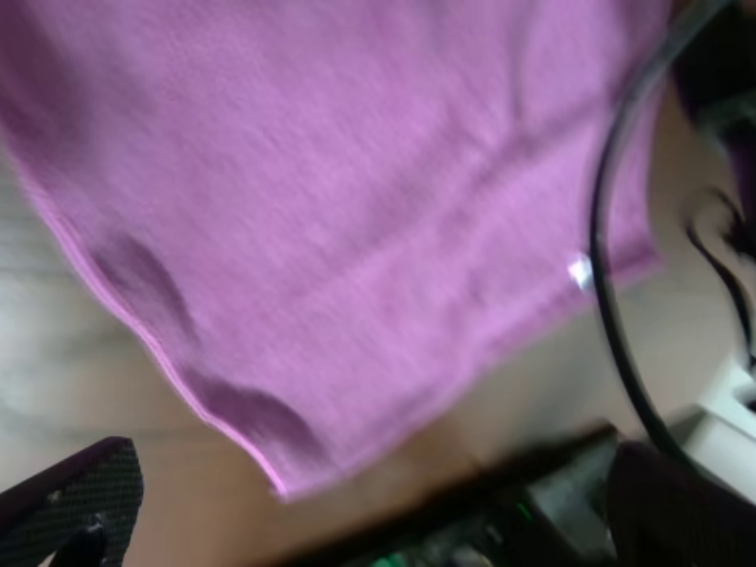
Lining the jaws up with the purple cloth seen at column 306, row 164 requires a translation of 0.8 in to the left and 1.1 in up.
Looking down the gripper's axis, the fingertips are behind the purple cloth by 4.6 in.
